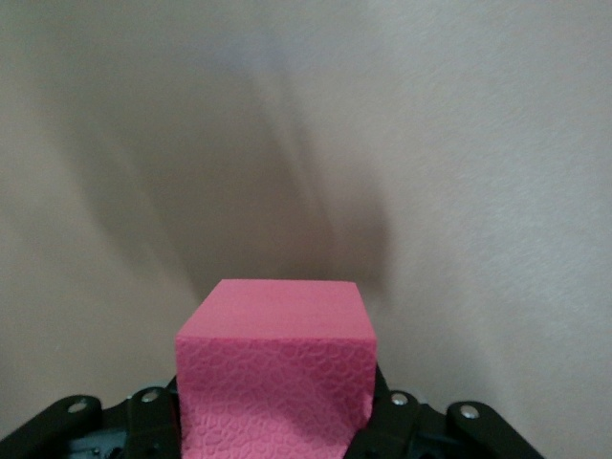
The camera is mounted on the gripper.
nearest to cam (the spot at (425, 442)|the spot at (563, 163)): The spot at (425, 442)
the spot at (46, 53) depth value: 6.9 inches
range to the spot at (121, 212): 7.5 inches
Distance (the spot at (121, 212), the spot at (563, 163)): 8.1 inches
the spot at (303, 267) camera distance: 7.1 inches
depth at the spot at (438, 390): 7.3 inches
sensor-to-spot at (45, 96) distance: 7.1 inches
